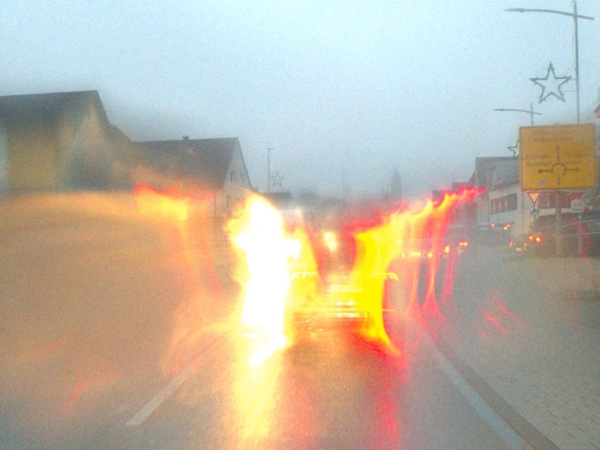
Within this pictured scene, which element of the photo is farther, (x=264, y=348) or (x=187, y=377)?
(x=264, y=348)

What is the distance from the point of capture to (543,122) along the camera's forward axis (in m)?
22.7

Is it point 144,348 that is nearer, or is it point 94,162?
point 144,348

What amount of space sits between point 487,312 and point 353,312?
636 cm

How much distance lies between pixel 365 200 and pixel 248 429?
232 inches

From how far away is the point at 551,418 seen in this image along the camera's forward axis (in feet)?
26.6

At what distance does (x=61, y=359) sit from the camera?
1272 cm

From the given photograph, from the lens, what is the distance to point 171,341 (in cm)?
1477

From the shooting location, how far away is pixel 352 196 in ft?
43.2

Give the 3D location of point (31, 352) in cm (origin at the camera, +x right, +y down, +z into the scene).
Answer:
(-417, 189, 1448)

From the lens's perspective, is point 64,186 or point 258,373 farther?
point 64,186

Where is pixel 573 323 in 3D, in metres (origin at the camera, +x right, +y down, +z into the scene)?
(4.55, 1.56, 15.53)

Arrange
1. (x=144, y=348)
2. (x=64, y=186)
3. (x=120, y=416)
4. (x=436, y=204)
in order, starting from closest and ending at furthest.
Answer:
1. (x=120, y=416)
2. (x=144, y=348)
3. (x=436, y=204)
4. (x=64, y=186)

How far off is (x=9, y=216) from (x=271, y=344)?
5182 centimetres

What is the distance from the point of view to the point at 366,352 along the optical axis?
1300 cm

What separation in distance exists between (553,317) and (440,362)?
18.1ft

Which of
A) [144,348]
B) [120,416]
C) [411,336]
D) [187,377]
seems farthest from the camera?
[144,348]

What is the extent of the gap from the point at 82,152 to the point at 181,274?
138ft

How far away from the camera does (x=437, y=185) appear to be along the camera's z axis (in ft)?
75.5

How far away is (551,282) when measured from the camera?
72.1 ft

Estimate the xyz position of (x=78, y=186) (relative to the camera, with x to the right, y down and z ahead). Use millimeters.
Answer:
(-16485, -2727, 69738)

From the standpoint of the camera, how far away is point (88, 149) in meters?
71.3

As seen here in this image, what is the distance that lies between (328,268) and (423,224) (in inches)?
1813
